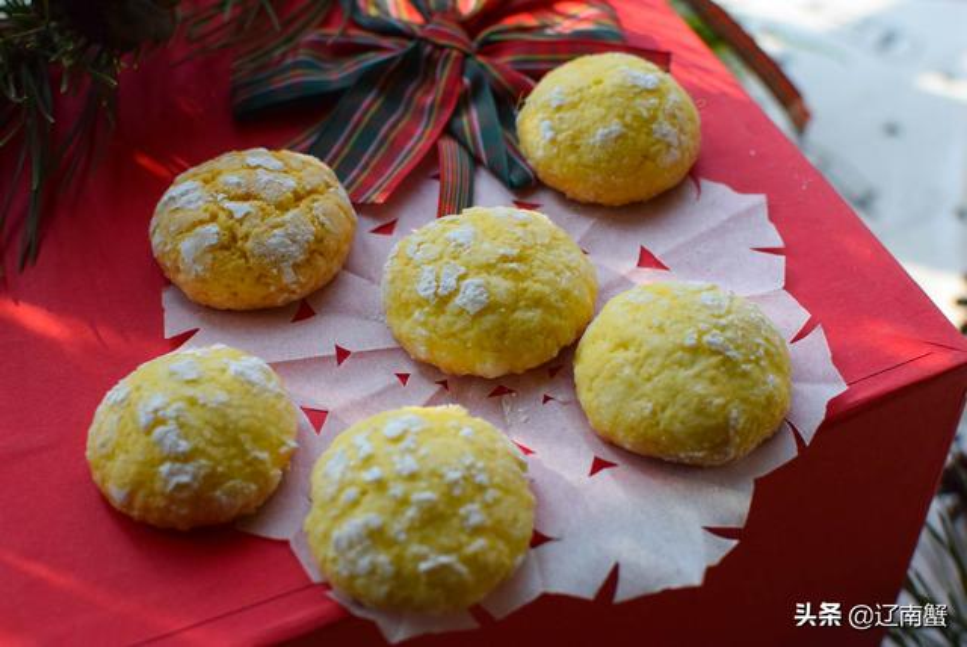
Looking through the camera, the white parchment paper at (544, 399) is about 0.336 m away.
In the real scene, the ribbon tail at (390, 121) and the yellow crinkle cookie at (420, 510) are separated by 0.131 m, point to point.
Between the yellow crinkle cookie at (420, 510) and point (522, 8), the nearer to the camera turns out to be the yellow crinkle cookie at (420, 510).
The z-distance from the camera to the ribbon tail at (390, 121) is 0.392 m.
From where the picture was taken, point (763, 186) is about 0.379 m away.
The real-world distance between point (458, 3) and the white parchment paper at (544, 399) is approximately 0.139 m.
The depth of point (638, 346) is 0.323 m.
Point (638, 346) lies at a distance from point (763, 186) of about 0.077 m.
